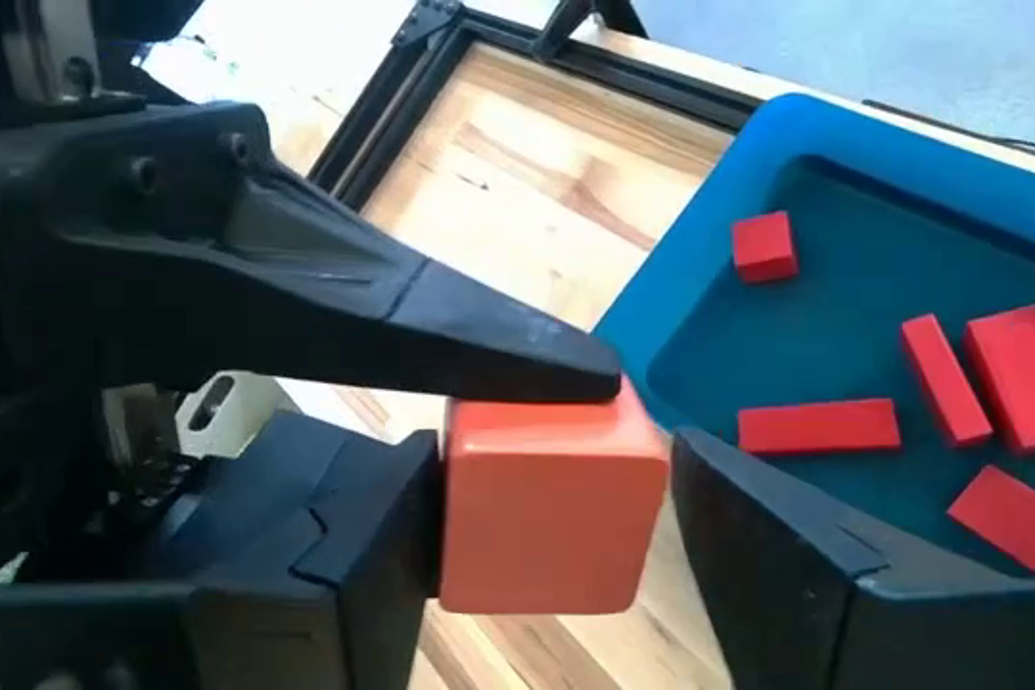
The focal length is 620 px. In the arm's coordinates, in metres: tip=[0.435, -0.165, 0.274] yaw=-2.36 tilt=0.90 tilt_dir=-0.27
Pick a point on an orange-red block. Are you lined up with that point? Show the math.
Orange-red block: at (554, 466)
Where the gripper would land if it went straight down: (563, 453)
Error right in the image ≈ 0.008 m
Error up in the image ≈ -0.006 m
Image right, in the arm's axes = (cos(yaw), sin(yaw)) = (cos(-2.36), sin(-2.36)) = (-0.710, -0.704)
Image up, in the arm's axes = (-sin(yaw), cos(yaw)) = (0.704, -0.710)
Move = error right × image right + error up × image up = 0.008 × (-0.710, -0.704) + (-0.006) × (0.704, -0.710) = (-0.010, -0.001) m
Target = tip + move = (0.435, -0.165) + (-0.010, -0.001) = (0.425, -0.166) m
Distance to move = √((-0.010)² + (-0.001)²) = 0.010 m
Lined up (within 0.02 m)? 0.010 < 0.02, so yes
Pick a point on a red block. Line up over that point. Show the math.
Red block: at (1018, 355)
Where the gripper would land if it went straight down: (563, 453)
Error right in the image ≈ 0.109 m
Error up in the image ≈ 0.080 m
Image right, in the arm's axes = (cos(yaw), sin(yaw)) = (cos(-2.36), sin(-2.36)) = (-0.710, -0.704)
Image up, in the arm's axes = (-sin(yaw), cos(yaw)) = (0.704, -0.710)
Move = error right × image right + error up × image up = 0.109 × (-0.710, -0.704) + 0.080 × (0.704, -0.710) = (-0.021, -0.134) m
Target = tip + move = (0.435, -0.165) + (-0.021, -0.134) = (0.414, -0.299) m
Distance to move = √((-0.021)² + (-0.134)²) = 0.136 m
Already lined up (within 0.02 m)? 0.136 ≥ 0.02, so no
